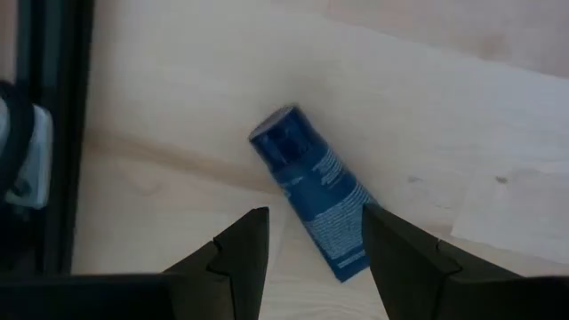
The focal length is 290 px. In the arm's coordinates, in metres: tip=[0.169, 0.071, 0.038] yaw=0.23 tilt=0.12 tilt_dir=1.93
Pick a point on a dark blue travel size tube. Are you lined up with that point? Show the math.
Dark blue travel size tube: pixel (310, 192)
Spot straight below the gripper: (309, 190)
Gap right in the picture ≈ 0.001 m
Gap up in the picture ≈ -0.001 m
Picture right, in the arm's axes = (cos(yaw), sin(yaw)) = (cos(0.23), sin(0.23)) = (0.974, 0.228)
Picture up, in the arm's axes = (-sin(yaw), cos(yaw)) = (-0.228, 0.974)
Move = gap right × picture right + gap up × picture up = 0.001 × (0.974, 0.228) + (-0.001) × (-0.228, 0.974) = (0.001, -0.001) m
Goal = tip + move = (0.169, 0.071) + (0.001, -0.001) = (0.170, 0.070) m
Distance to move = √(0.001² + (-0.001)²) = 0.001 m
Lined up (within 0.02 m)? 0.001 < 0.02, so yes
